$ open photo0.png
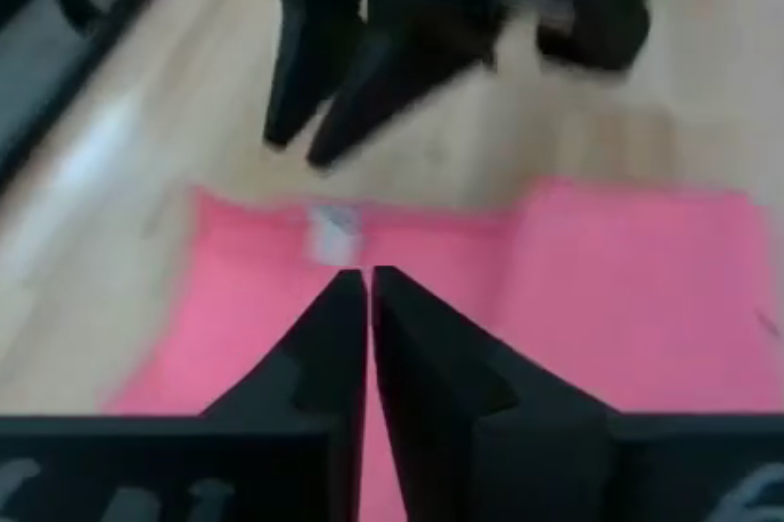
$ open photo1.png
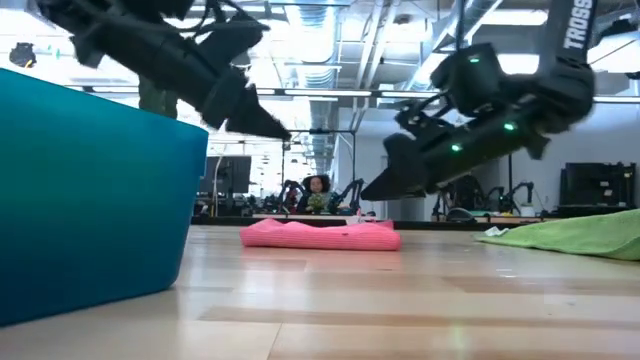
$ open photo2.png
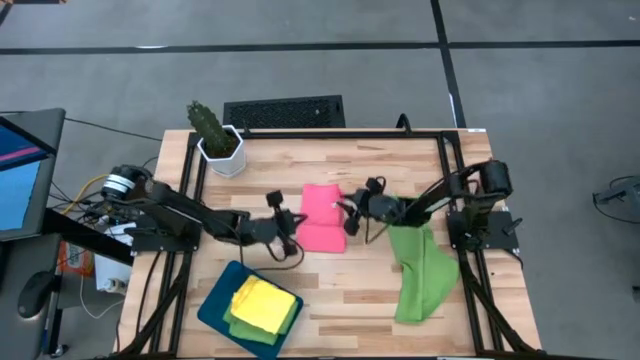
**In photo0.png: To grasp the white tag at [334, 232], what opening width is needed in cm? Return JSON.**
{"answer_cm": 2.5}

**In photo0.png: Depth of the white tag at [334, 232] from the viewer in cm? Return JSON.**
{"answer_cm": 28.7}

